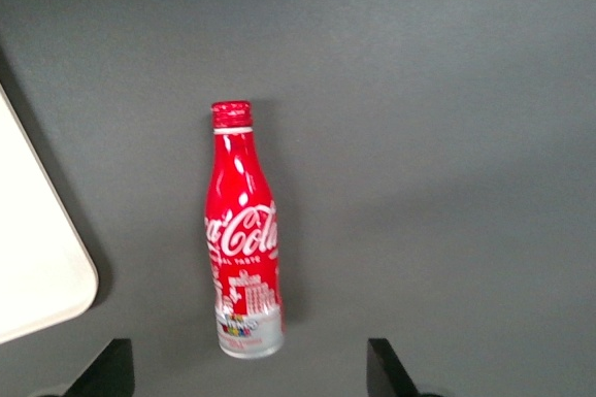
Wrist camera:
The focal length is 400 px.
gripper aperture needed for the bottle located at (239, 219)?
A) 0.03 metres B) 0.05 metres
Answer: B) 0.05 metres
What's your best estimate of how long the bottle located at (239, 219) is?
A) 0.18 metres B) 0.13 metres
Answer: A) 0.18 metres
